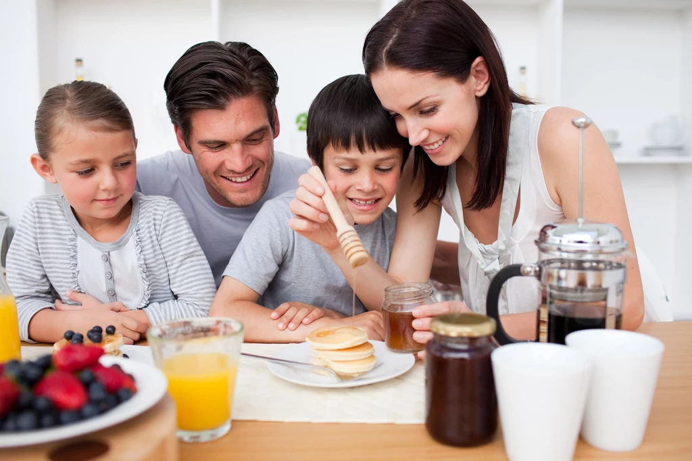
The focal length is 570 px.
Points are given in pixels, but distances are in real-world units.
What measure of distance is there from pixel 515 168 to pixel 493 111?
0.16 meters

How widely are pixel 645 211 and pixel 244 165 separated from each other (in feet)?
8.67

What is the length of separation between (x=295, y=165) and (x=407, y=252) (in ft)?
2.56

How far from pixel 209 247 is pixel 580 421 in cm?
159

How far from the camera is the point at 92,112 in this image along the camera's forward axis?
158 cm

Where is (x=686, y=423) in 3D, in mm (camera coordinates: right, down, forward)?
(493, 280, 833)

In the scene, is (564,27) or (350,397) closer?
(350,397)

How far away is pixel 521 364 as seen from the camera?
73cm

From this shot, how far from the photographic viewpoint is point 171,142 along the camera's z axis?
3090 mm

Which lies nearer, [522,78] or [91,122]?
[91,122]

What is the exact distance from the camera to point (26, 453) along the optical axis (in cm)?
61

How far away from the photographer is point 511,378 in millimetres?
680

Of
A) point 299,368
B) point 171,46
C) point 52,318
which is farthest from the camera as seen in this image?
point 171,46

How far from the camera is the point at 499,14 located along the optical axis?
3213mm

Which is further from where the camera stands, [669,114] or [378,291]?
[669,114]

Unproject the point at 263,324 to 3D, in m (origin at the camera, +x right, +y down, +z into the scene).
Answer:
(-0.19, 0.22, 1.34)

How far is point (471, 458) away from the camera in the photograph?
741mm

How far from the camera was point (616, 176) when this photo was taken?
4.39ft

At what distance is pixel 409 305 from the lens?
44.4 inches

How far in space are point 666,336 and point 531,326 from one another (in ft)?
1.07

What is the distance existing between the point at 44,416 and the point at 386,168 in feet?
3.68

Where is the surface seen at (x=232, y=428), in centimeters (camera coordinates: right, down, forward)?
(-16, 29, 83)

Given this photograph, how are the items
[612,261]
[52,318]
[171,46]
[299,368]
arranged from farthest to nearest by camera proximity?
[171,46] → [52,318] → [299,368] → [612,261]
